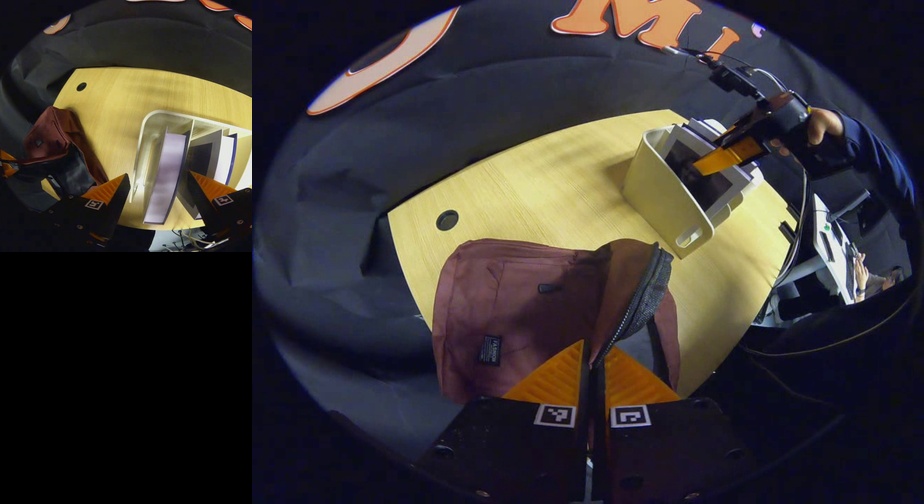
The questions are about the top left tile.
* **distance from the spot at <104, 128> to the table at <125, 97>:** 6.0 in
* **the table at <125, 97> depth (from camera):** 16.6 in
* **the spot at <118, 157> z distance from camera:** 14.5 in
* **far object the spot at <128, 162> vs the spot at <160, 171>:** the spot at <128, 162>
